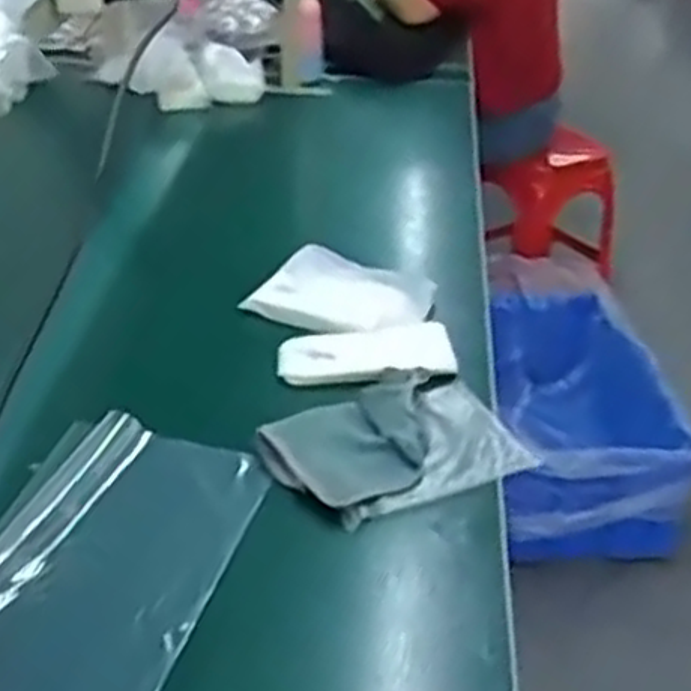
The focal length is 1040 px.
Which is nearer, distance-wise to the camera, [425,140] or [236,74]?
[236,74]

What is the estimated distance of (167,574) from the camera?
883 millimetres

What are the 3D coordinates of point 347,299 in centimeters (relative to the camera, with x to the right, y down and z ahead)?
(0.3, -5.4, 121.8)

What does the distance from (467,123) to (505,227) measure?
72.3 centimetres

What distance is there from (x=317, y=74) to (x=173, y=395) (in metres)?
0.742

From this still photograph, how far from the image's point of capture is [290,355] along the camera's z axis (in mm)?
1127

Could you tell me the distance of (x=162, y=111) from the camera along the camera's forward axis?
1.750 metres

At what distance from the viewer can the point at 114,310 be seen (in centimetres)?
144.8

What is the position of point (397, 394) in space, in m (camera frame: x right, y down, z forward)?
(0.052, 0.049, 1.058)

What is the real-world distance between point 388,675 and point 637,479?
1171 millimetres

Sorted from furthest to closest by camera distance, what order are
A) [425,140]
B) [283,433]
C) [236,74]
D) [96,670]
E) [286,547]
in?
[425,140] → [236,74] → [283,433] → [286,547] → [96,670]

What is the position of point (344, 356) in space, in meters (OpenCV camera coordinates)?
(-0.001, 0.012, 1.118)

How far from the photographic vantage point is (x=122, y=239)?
190.6 centimetres

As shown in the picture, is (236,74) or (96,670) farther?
(236,74)

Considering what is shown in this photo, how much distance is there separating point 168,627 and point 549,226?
2.024 meters

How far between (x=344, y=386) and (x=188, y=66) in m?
0.887

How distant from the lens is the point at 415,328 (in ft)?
3.776

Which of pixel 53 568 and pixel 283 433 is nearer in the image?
pixel 53 568

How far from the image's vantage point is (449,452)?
101.5 cm

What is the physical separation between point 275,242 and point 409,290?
797mm

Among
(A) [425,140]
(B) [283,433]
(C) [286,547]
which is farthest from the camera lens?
(A) [425,140]

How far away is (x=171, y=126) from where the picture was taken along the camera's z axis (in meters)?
1.783

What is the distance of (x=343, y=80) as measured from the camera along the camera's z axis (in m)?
1.831
